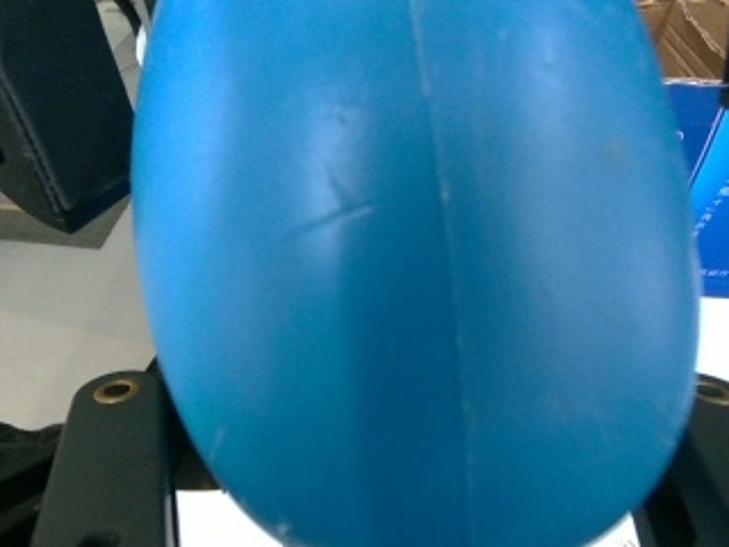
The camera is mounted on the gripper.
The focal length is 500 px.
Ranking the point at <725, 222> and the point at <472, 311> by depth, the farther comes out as the point at <725, 222>.
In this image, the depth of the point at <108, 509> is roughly 5.4 cm.
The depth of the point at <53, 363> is 106.9 cm.
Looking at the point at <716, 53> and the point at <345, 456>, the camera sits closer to the point at <345, 456>.
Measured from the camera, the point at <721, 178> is 29.2 cm away.
